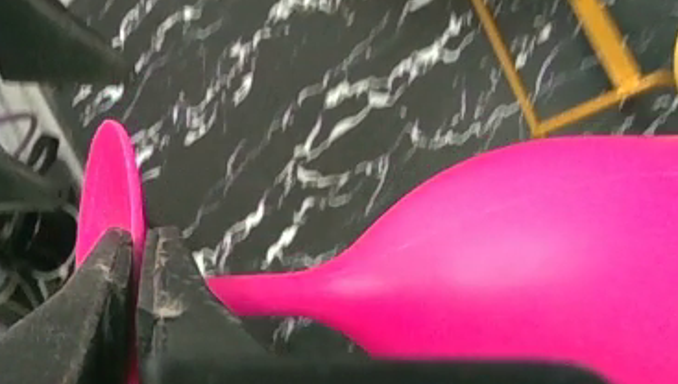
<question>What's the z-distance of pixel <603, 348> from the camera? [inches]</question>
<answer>about 6.0in</answer>
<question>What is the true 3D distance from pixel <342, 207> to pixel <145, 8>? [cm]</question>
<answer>about 31.9cm</answer>
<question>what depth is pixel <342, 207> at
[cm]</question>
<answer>about 56.3cm</answer>
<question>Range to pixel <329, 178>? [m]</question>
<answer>about 0.576m</answer>
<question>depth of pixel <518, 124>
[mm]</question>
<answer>about 526mm</answer>
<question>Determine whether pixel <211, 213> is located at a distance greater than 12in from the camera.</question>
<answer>yes</answer>
